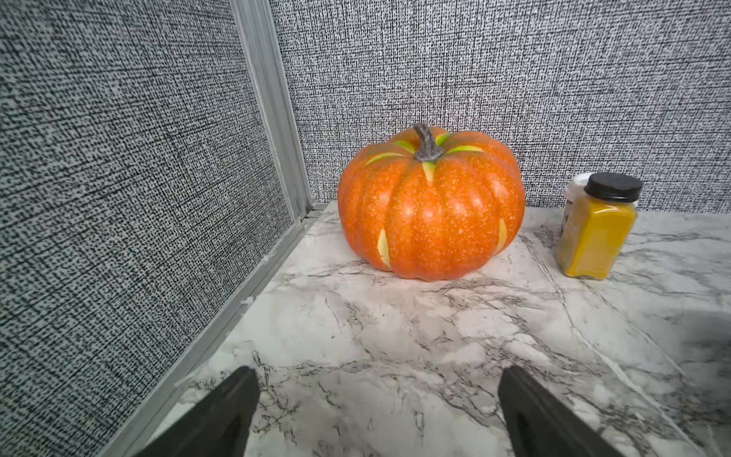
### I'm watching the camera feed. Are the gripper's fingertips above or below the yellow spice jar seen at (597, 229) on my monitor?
Below

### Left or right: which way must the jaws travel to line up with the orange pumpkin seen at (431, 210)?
right

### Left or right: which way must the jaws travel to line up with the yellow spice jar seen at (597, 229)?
right

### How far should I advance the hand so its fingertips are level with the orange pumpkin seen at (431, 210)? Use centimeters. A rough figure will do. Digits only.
16

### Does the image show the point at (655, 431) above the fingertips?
Nope

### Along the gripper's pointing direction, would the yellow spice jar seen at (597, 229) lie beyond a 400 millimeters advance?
Nope

